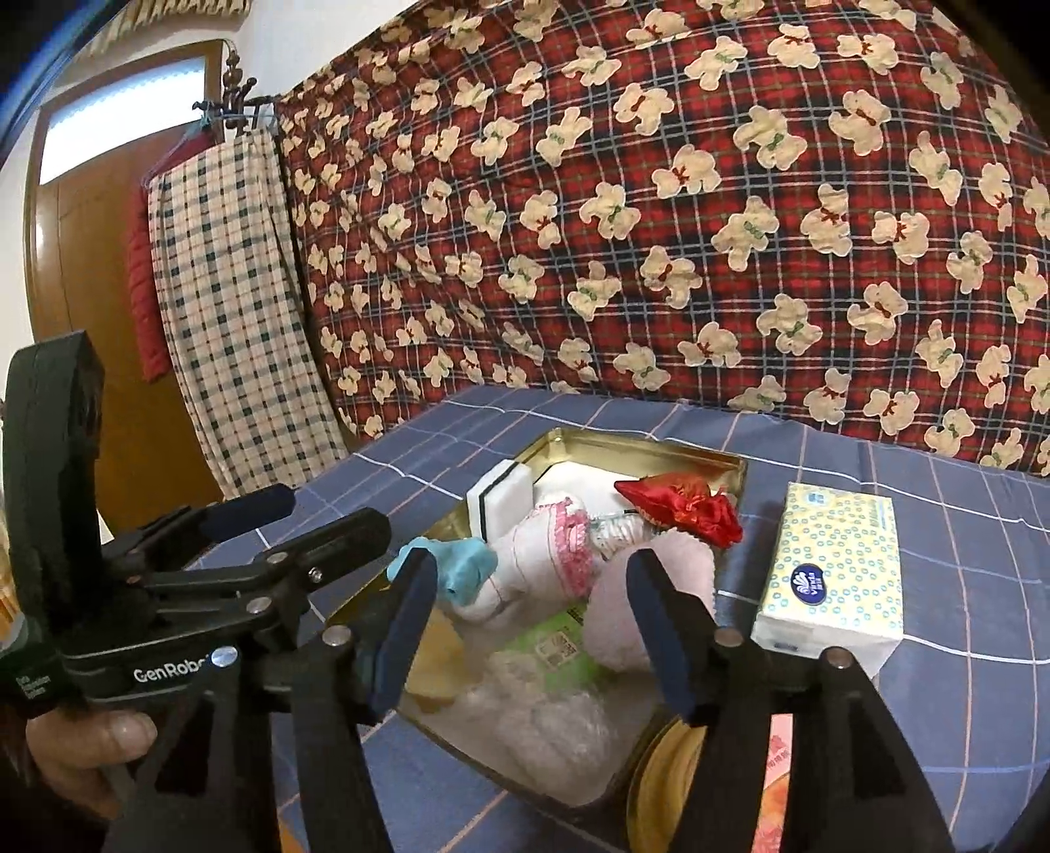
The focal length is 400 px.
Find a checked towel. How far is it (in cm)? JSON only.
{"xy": [237, 315], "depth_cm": 74.2}
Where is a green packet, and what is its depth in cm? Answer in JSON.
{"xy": [558, 649], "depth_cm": 20.2}
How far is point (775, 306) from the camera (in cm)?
35.2
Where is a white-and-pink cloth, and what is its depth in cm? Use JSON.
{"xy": [539, 558], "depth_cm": 21.7}
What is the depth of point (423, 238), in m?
0.57
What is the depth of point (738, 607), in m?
0.23
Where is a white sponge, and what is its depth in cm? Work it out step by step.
Position in the image: (501, 498)
Opposite edges: (470, 526), (531, 472)
Apparent size = √((531 - 470)² + (526 - 472)²) = 81 px
Actual size ≈ 6.3 cm
Distance = focal length · actual size / apparent size = 400 · 6.3 / 81 = 31.1 cm
